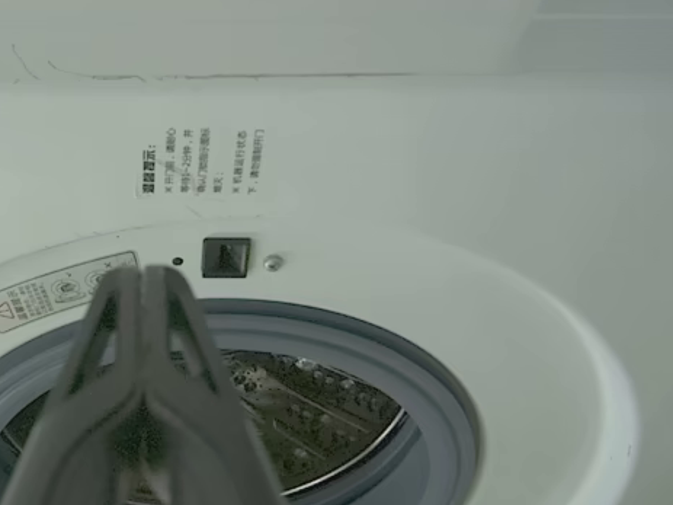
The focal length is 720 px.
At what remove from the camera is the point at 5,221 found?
0.271 metres

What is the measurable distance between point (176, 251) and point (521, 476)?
29.1cm

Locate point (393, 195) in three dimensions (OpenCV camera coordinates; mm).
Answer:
(21, -23, 305)

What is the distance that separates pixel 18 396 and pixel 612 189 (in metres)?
0.297

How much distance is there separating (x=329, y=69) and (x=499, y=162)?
8.0cm

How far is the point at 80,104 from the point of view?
0.247 metres

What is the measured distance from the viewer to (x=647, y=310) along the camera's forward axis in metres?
0.383

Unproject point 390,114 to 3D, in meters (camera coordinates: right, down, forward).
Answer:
(0.018, -0.052, 0.282)

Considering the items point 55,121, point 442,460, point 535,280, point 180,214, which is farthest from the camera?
point 442,460

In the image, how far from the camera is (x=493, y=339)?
40.8cm

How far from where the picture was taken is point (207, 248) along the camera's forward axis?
0.326 meters

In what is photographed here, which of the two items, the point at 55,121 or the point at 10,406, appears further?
the point at 10,406

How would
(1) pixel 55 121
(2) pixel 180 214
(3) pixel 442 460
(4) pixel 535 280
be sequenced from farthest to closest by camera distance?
1. (3) pixel 442 460
2. (4) pixel 535 280
3. (2) pixel 180 214
4. (1) pixel 55 121

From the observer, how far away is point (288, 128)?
27.4 centimetres

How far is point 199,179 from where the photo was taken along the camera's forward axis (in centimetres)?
27.9

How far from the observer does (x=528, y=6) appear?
13.43 inches

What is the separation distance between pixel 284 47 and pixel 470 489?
0.335 m

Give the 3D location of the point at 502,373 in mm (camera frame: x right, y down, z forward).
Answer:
(86, 65, 429)

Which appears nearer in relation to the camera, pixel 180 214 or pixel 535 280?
pixel 180 214

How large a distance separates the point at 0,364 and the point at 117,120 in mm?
172

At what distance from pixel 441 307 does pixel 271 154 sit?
143mm

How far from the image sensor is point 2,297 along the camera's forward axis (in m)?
0.320

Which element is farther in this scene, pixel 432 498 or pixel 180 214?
pixel 432 498
